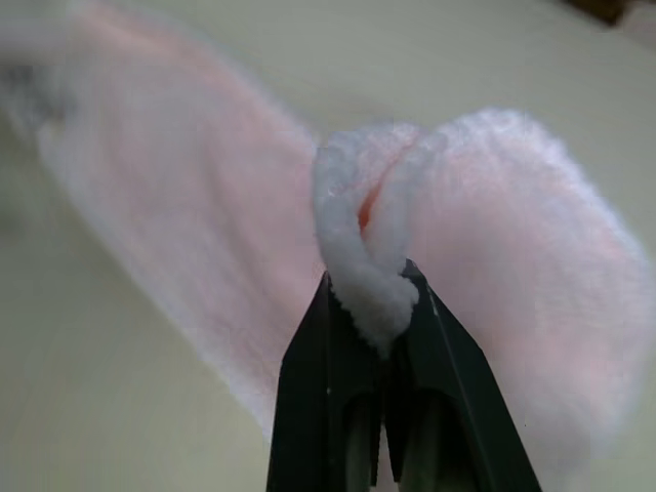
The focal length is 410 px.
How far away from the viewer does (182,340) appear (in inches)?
6.50

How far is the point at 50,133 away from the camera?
0.218 metres

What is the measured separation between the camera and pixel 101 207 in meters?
0.198

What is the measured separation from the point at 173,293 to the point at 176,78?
5.76 inches

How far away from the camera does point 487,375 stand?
0.063 m

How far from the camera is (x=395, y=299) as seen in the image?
6.5 centimetres

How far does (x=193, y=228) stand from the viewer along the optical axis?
19.0 cm

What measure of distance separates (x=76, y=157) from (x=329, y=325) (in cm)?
20.6

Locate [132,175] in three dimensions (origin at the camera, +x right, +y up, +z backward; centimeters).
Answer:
(-9.9, 3.6, -20.9)

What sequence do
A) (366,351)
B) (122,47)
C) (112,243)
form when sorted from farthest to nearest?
1. (122,47)
2. (112,243)
3. (366,351)

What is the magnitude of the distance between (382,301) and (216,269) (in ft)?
0.418

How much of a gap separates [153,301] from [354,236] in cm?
13.4

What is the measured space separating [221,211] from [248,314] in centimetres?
5.8

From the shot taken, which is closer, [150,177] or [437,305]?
[437,305]

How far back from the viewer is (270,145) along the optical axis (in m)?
0.226

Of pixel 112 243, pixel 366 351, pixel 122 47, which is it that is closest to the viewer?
pixel 366 351

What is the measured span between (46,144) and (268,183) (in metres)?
0.122

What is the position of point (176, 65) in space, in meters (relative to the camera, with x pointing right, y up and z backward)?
(-0.093, 0.115, -0.255)

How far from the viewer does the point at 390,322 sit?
64mm

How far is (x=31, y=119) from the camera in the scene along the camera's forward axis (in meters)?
0.222

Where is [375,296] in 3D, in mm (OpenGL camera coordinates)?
(8, -8, -65)

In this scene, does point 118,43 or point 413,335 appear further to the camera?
point 118,43

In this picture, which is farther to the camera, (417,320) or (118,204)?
(118,204)
